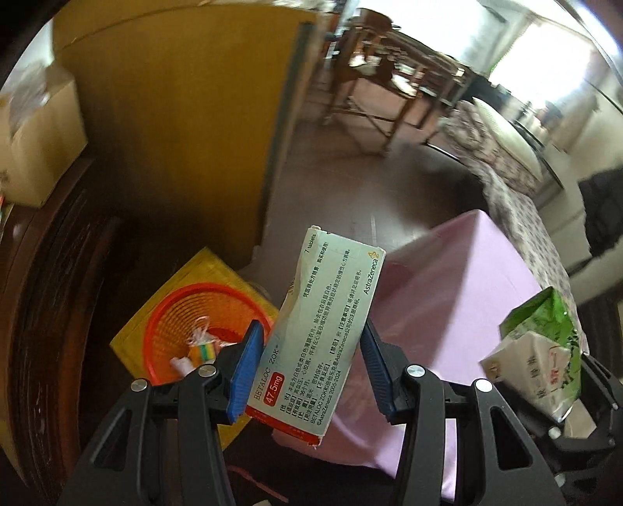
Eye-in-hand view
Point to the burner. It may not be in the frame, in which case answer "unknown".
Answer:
unknown
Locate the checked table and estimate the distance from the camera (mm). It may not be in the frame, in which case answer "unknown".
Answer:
unknown
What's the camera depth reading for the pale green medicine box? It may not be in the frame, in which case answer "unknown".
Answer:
112 mm
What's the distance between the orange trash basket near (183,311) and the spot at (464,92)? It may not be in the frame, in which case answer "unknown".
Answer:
4058 mm
